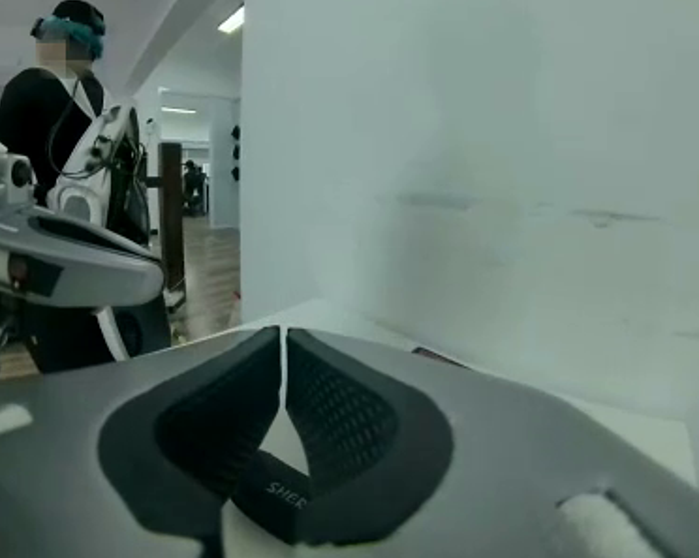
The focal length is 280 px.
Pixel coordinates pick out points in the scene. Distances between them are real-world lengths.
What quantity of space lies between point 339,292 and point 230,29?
11.521 ft

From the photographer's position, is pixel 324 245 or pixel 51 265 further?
pixel 324 245

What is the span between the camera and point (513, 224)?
1.414 feet

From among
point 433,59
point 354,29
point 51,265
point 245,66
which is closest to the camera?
point 51,265

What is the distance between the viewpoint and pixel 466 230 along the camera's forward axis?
481 mm

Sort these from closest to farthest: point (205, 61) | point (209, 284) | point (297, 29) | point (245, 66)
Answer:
point (297, 29) → point (245, 66) → point (209, 284) → point (205, 61)

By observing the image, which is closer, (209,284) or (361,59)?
(361,59)

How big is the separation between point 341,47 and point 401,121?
0.244m

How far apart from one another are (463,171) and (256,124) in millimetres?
645

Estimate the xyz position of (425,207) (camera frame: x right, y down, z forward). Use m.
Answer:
(0.143, -0.126, 0.516)

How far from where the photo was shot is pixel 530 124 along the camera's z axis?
36.7 centimetres

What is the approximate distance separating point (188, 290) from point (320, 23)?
2.321 metres

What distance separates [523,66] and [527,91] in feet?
0.130

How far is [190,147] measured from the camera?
12.210ft

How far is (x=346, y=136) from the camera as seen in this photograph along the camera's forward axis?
57.3cm

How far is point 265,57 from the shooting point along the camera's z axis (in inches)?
25.64

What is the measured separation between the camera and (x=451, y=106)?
0.426 meters

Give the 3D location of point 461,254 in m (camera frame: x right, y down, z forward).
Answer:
(0.195, -0.037, 0.499)

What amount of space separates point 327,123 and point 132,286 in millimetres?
597

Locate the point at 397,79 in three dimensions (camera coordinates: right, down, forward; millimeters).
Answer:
(110, -372, 464)

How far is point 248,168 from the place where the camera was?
83.4 cm

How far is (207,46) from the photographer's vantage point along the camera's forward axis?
2.811m

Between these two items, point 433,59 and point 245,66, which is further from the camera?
point 245,66
